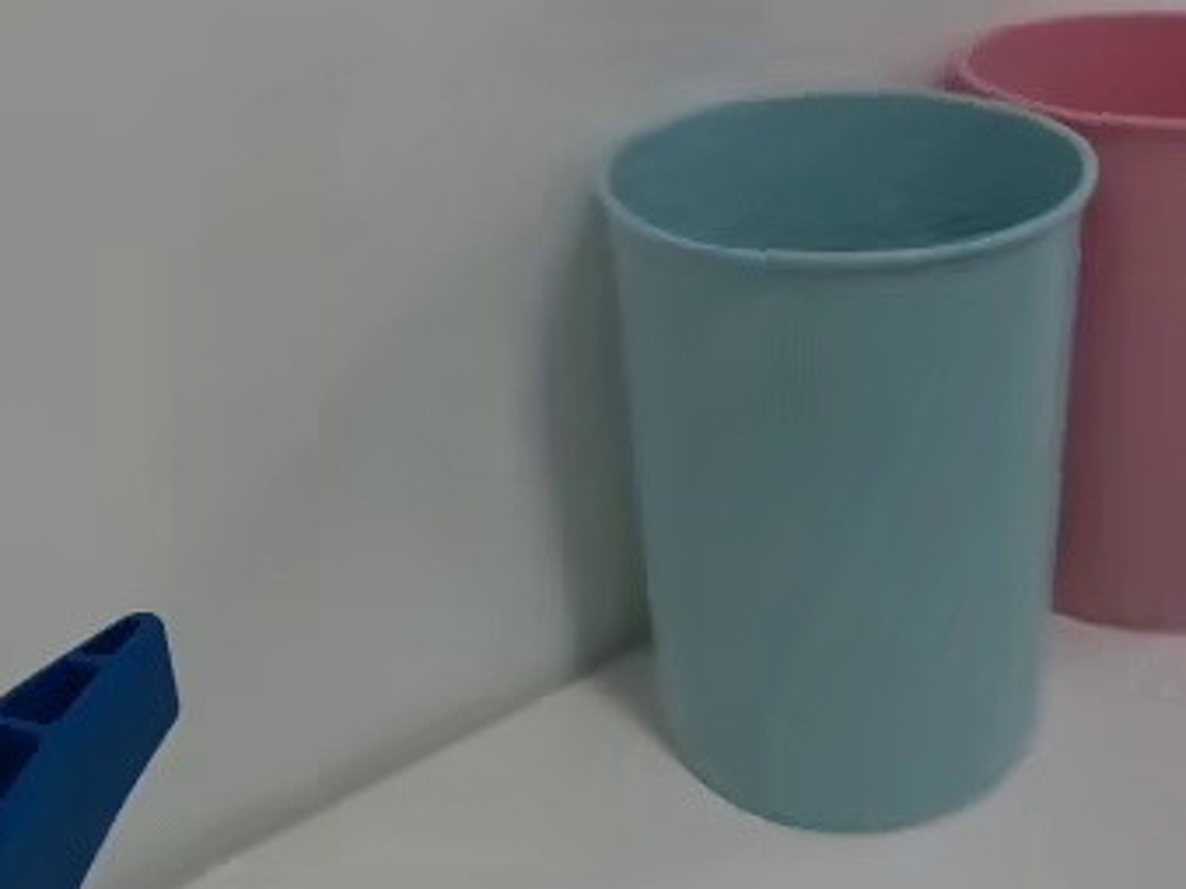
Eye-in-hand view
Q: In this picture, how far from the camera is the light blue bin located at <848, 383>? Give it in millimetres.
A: Looks like 410 mm.
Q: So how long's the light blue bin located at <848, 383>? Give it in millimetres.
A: Looks like 265 mm.
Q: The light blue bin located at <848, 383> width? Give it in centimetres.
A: I'd estimate 14.3 cm.
